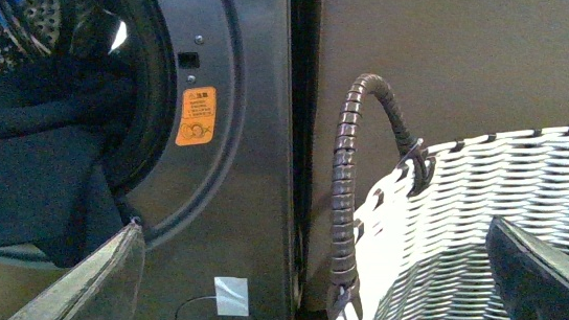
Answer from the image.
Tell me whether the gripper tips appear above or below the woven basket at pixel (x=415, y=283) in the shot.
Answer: above
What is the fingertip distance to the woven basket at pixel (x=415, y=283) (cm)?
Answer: 33.7 cm
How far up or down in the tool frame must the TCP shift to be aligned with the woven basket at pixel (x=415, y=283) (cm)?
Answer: 24.5 cm down
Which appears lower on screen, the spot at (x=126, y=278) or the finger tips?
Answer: the spot at (x=126, y=278)
